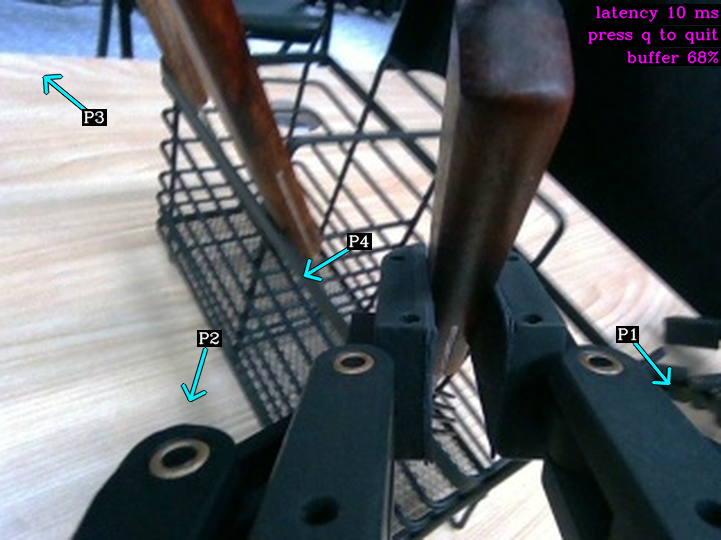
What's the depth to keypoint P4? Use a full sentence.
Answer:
From the lens, keypoint P4 is about 146 millimeters away.
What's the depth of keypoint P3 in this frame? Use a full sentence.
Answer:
The range from the camera to keypoint P3 is 369 millimeters.
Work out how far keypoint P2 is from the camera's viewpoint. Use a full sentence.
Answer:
Keypoint P2 has a depth from the camera of 239 millimeters.
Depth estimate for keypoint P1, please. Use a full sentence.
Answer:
Judging by eye, keypoint P1 is 301 millimeters from the camera.
